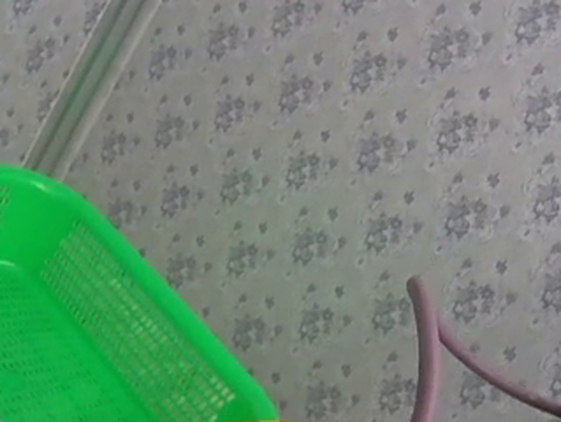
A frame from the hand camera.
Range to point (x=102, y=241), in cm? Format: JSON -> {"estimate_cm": 66.7}
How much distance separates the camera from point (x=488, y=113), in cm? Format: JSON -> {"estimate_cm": 69.8}
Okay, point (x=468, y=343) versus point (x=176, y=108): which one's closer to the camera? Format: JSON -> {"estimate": "point (x=468, y=343)"}
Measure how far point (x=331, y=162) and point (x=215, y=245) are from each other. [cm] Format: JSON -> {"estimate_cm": 17.6}
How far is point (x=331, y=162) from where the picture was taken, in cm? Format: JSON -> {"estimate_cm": 76.7}
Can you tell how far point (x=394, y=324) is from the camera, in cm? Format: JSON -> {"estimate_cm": 74.2}
